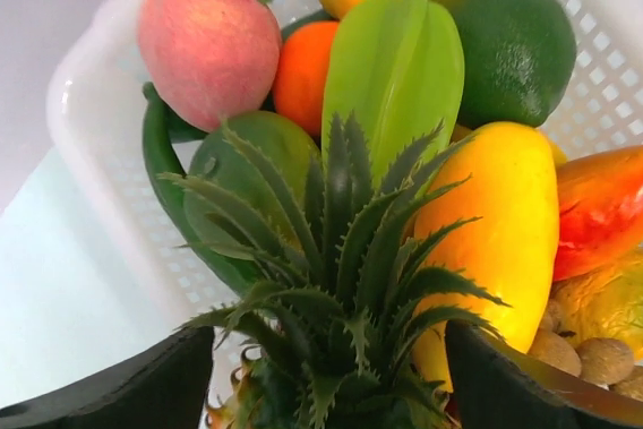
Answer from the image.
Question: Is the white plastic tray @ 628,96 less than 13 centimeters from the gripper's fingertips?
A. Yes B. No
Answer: B

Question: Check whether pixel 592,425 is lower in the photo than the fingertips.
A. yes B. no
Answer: A

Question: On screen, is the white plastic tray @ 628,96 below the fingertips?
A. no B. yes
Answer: A

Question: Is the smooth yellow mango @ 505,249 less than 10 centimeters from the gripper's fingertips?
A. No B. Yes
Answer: B

